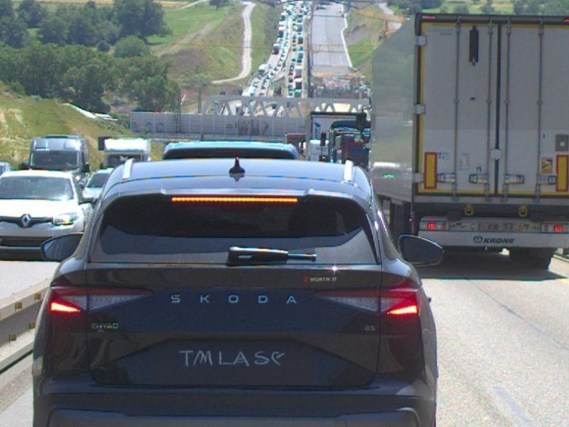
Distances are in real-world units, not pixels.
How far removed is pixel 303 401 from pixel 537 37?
95.0 ft

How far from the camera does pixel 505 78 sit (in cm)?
3903

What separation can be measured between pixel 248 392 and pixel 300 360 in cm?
25

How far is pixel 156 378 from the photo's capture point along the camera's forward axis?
10.6 m

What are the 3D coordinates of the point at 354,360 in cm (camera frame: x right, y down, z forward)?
(29, 60, 1058)

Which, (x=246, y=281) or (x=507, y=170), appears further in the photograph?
(x=507, y=170)

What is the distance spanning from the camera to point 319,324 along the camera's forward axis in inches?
412

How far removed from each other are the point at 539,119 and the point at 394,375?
2882 cm

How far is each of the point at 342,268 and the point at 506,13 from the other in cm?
2878

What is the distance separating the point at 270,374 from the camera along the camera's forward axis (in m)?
10.6

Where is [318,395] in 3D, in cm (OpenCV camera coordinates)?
(14, 74, 1049)

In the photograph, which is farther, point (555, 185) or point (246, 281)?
point (555, 185)

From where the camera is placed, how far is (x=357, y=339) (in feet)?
34.4

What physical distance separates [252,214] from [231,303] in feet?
1.51

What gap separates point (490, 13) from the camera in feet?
128

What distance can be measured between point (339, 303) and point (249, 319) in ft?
1.24

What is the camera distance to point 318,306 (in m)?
10.5

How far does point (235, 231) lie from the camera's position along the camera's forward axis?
1065 centimetres

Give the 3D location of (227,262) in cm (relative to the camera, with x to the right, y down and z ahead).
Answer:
(-24, 20, 1059)

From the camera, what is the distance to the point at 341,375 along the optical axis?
34.6 feet
